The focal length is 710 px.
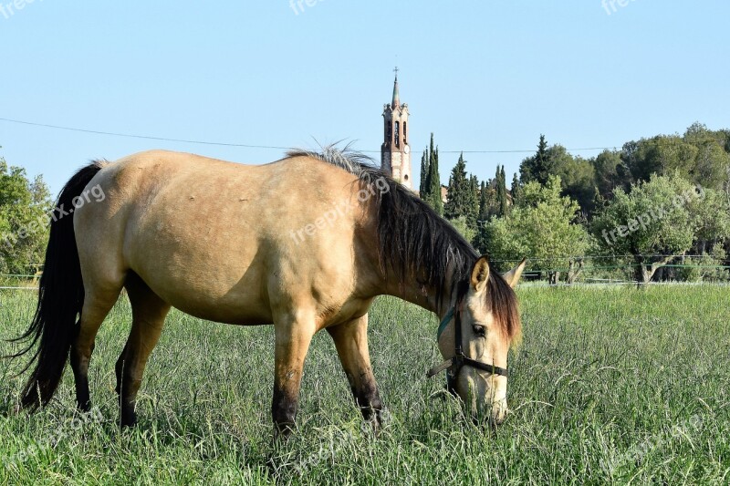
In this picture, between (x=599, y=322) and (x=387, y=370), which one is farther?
(x=599, y=322)

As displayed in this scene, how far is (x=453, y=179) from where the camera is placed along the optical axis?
73.9 meters

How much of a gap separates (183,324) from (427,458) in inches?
288

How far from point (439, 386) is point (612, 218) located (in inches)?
1134

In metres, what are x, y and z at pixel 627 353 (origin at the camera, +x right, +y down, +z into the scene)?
(2.59, 1.09, 7.04)

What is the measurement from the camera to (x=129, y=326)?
34.2ft

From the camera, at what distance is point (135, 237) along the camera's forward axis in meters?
4.94

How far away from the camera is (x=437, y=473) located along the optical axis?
11.4 ft

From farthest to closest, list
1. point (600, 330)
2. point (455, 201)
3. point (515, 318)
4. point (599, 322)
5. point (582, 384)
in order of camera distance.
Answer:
point (455, 201) > point (599, 322) > point (600, 330) > point (582, 384) > point (515, 318)

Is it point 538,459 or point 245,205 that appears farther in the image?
point 245,205

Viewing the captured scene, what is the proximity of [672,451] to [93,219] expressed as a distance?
13.5 feet

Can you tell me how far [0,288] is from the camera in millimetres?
17703

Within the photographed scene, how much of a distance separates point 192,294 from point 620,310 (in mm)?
10681

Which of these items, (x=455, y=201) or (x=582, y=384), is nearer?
(x=582, y=384)

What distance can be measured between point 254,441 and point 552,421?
1784 millimetres

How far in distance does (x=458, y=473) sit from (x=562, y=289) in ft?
55.6

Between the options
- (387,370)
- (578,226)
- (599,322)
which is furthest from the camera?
(578,226)

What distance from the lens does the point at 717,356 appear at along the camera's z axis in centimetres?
696

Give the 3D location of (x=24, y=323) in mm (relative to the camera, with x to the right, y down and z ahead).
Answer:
(-4690, 1105, 9820)

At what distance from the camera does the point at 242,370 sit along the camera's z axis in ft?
20.7

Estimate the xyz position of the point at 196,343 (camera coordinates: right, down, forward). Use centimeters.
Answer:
(-192, 115, 815)

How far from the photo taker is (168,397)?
561 centimetres

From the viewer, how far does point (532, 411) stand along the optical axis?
4.60 m
